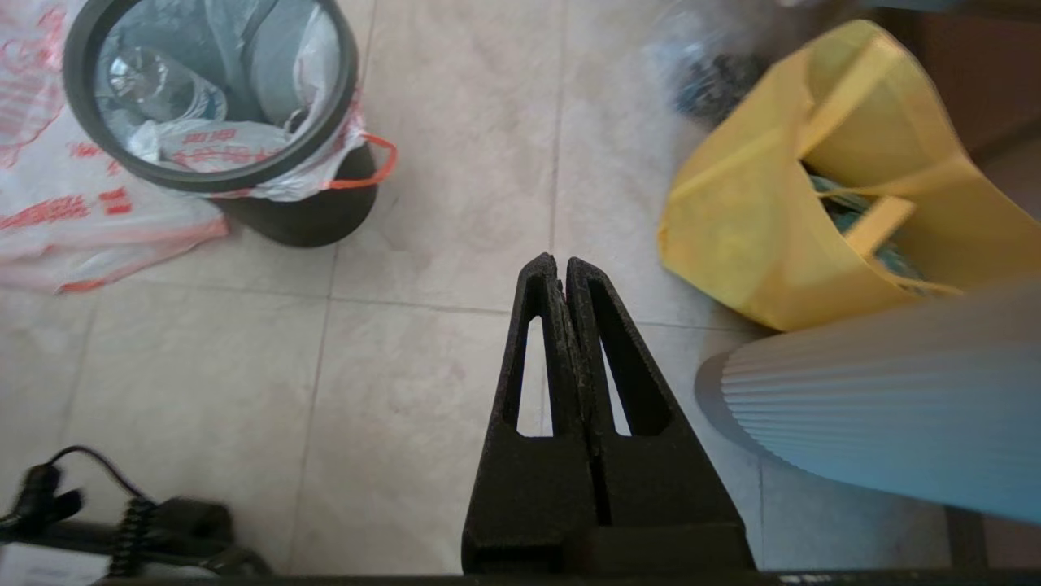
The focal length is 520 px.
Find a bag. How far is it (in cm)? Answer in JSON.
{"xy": [843, 115], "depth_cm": 49.4}
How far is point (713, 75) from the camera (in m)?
0.744
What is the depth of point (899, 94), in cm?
46.2
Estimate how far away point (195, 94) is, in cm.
52.7
